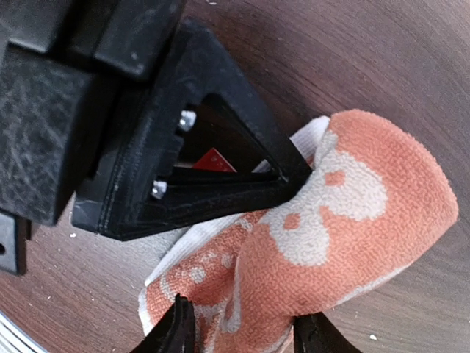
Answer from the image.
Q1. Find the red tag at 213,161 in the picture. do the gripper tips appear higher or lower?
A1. lower

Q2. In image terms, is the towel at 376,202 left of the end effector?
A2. no

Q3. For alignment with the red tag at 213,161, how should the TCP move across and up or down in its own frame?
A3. 1.4 cm to the left; 4.5 cm up

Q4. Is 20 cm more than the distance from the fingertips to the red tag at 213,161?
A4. yes

